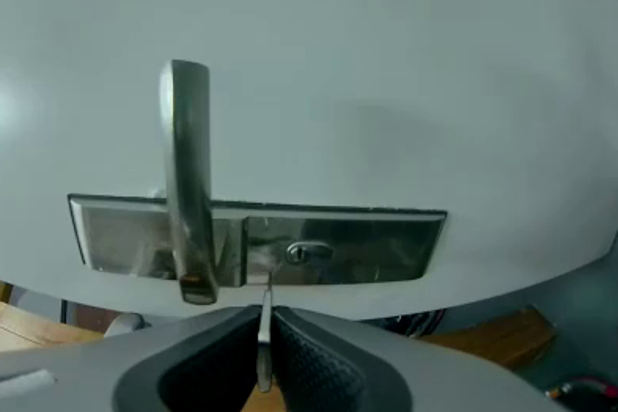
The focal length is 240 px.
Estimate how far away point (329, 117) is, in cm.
16.4
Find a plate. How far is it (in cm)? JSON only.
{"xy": [382, 244], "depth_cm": 19.7}
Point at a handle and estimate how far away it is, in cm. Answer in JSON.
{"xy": [187, 172], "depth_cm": 10.2}
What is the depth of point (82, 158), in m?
0.15
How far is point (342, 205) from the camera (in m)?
0.19
